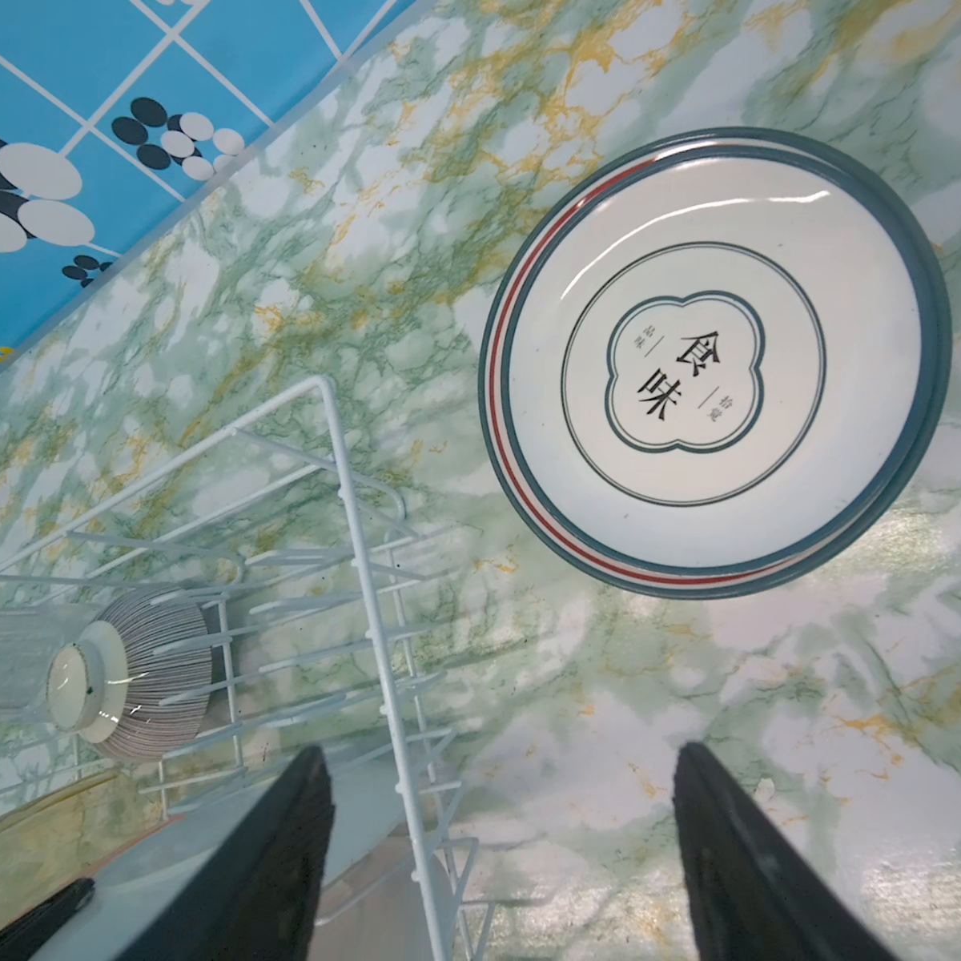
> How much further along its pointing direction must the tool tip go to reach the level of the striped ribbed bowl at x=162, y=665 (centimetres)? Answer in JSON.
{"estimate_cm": 19.1}
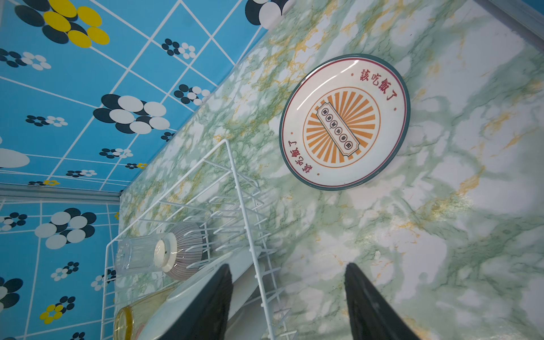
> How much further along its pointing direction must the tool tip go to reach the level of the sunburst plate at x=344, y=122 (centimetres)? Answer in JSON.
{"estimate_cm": 22.7}
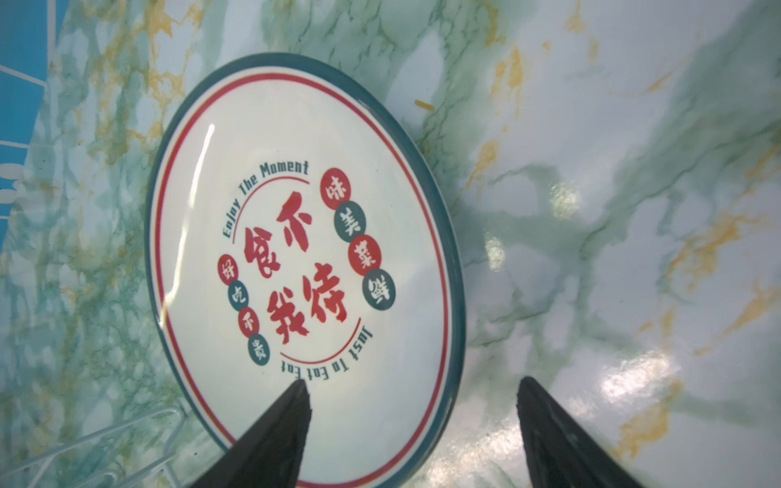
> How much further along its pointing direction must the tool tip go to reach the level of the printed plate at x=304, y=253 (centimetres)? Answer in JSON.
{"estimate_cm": 6.2}
